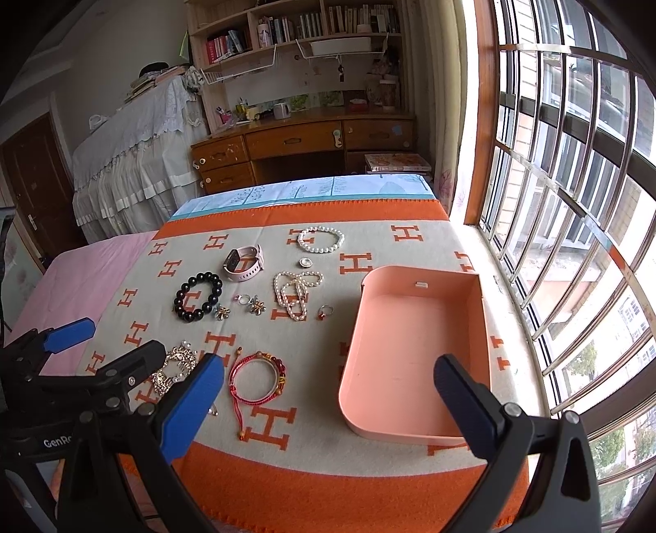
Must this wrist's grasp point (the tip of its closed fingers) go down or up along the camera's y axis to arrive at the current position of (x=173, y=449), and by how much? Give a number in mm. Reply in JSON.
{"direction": "down", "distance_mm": 18}

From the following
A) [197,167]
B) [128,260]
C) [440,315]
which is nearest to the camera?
[440,315]

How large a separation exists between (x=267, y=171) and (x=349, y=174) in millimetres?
469

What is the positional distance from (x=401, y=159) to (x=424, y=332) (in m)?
0.883

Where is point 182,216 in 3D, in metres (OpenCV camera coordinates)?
(-0.389, -0.176, 0.570)

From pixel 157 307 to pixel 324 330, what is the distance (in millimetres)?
284

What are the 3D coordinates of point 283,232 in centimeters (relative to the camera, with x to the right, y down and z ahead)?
(-8.0, -8.9, 43.5)

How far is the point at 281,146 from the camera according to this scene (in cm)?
110.0

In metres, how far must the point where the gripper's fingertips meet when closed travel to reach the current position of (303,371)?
0.136

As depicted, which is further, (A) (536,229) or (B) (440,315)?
(A) (536,229)

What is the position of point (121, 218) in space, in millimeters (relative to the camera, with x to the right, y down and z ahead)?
(-1485, -457, 1297)

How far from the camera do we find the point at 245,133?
105.1cm

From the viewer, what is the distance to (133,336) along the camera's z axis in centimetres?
30.5

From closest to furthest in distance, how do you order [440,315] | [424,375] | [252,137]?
1. [424,375]
2. [440,315]
3. [252,137]

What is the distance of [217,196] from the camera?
0.617 meters

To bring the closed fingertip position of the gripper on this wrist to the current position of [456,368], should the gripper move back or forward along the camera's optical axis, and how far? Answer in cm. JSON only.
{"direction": "back", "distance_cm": 4.3}

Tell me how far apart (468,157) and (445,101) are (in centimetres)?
18.9

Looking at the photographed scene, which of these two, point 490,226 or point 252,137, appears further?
point 252,137

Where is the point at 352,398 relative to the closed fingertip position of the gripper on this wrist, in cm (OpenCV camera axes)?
(2.2, 7.3, 8.9)

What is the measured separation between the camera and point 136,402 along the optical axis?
22.8 centimetres

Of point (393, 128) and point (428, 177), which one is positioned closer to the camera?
point (428, 177)

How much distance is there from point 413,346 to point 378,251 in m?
0.164

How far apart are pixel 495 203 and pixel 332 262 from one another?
0.843m

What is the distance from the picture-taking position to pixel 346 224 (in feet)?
1.398

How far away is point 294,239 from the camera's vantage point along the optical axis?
1.364ft

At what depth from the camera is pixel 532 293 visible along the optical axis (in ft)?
1.854

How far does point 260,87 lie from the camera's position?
1.254 meters
